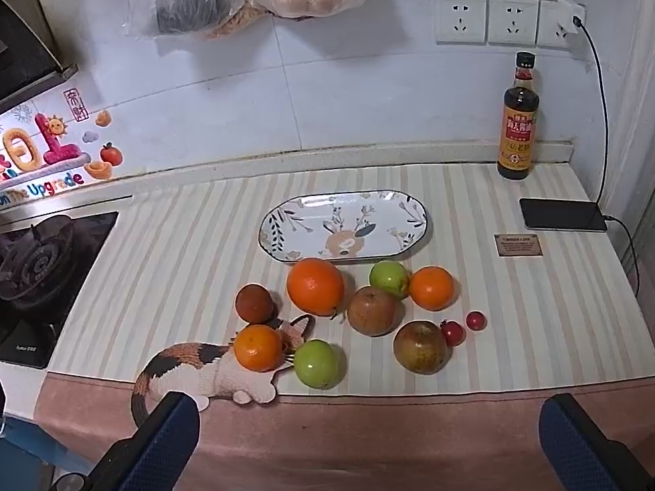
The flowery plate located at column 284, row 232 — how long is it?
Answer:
0.283 m
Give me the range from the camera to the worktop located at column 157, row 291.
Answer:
0.646 m
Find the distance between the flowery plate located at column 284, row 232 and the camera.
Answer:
0.691 m
